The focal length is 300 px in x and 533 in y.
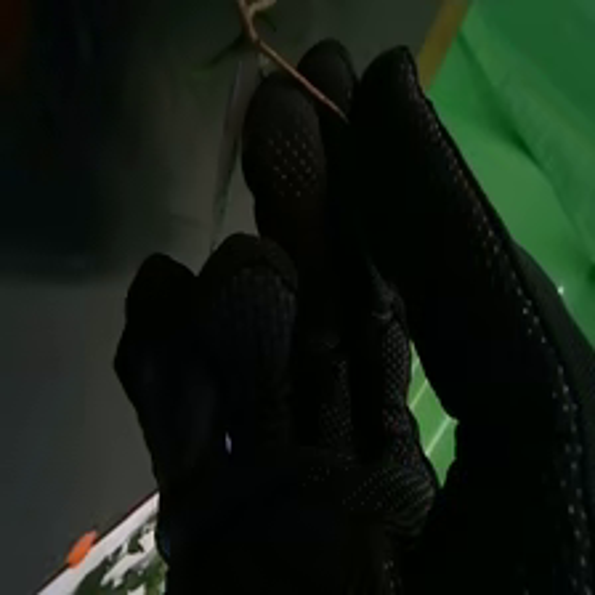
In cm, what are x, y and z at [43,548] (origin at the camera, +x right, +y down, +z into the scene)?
(-13.8, 7.7, 16.0)

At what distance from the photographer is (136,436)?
0.595 ft

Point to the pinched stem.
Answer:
(304, 81)

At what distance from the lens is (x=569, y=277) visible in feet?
3.554

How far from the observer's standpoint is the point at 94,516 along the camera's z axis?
0.599 ft

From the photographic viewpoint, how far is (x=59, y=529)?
0.534ft

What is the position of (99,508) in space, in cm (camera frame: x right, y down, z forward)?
(-12.4, 7.4, 18.3)

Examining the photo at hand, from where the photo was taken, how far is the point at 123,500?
0.203 meters

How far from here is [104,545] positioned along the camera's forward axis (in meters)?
0.211

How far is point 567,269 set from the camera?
1.085m

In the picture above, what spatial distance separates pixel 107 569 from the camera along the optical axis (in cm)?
22.7
